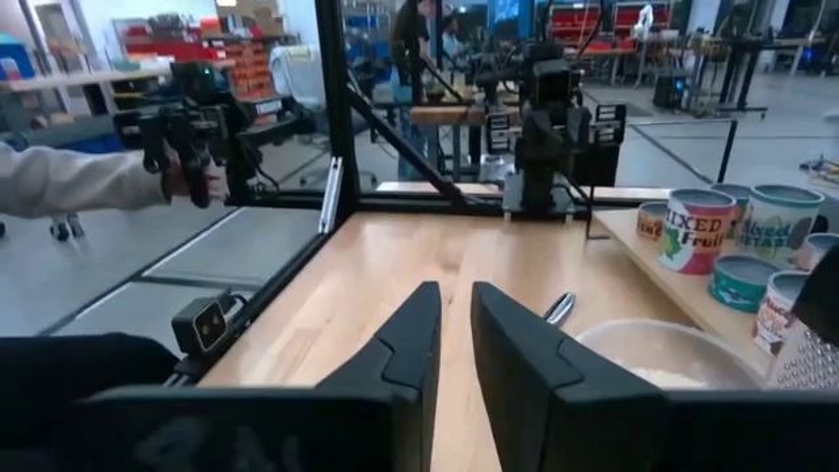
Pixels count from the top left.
What side-to-side motion aligns the claw with the teal-labelled can at pixel column 741, row 274?
=> right by 31.4 centimetres
